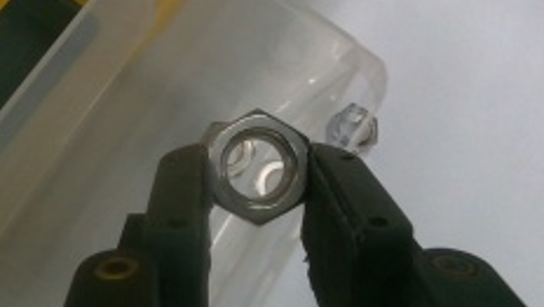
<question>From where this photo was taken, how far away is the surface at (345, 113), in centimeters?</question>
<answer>24.5</answer>
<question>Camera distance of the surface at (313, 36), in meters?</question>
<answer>0.249</answer>
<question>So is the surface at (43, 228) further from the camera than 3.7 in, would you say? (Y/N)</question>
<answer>Y</answer>
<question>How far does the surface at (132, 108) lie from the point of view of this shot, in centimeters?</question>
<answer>22.0</answer>
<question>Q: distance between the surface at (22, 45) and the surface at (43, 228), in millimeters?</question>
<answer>78</answer>
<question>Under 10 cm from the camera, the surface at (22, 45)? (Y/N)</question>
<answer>N</answer>
